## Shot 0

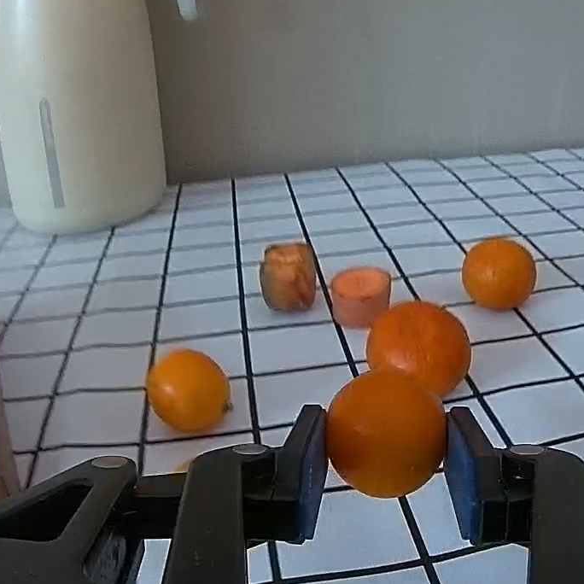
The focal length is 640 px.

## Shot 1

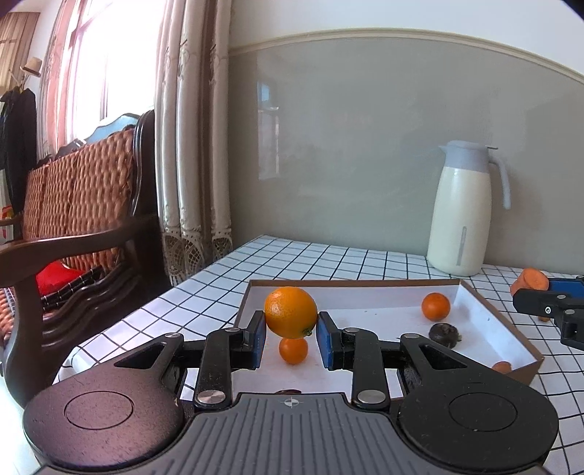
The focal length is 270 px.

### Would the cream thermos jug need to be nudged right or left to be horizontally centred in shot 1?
left

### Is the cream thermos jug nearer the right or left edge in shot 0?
left

